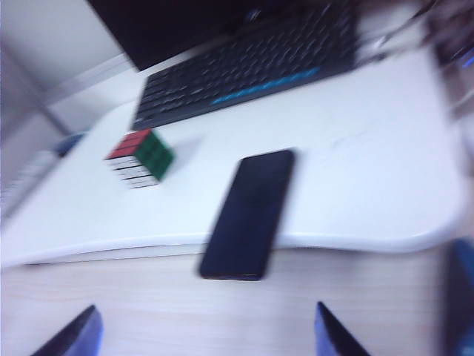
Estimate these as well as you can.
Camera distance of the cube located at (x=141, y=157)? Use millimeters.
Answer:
Around 448 millimeters
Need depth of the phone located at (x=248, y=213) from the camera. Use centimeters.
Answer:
Around 32.0 centimeters
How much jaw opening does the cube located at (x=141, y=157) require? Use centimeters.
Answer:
Around 7.4 centimeters
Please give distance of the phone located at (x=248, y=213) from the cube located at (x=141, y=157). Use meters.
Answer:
Around 0.199 meters
